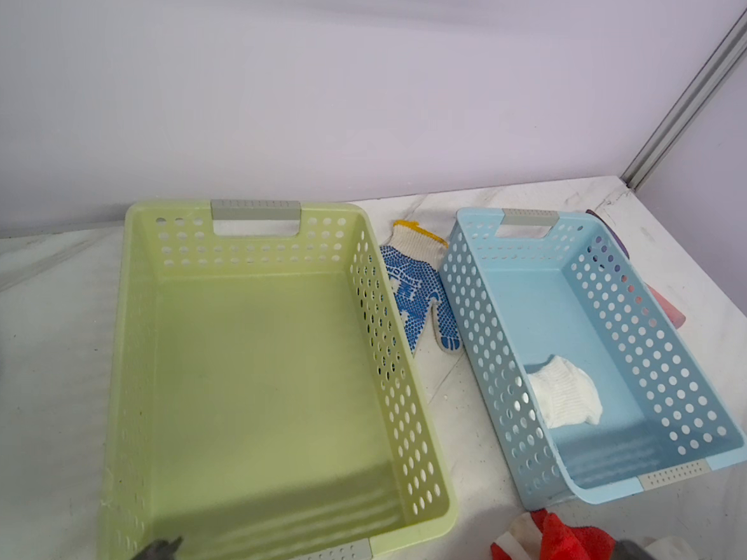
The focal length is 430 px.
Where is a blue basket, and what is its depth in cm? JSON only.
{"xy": [554, 294], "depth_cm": 55.7}
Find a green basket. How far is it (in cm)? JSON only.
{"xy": [274, 456], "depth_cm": 35.3}
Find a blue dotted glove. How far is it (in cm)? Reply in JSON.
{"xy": [414, 252], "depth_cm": 52.1}
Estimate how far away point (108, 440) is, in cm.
25.6
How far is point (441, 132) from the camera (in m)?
0.566
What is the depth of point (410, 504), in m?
0.346
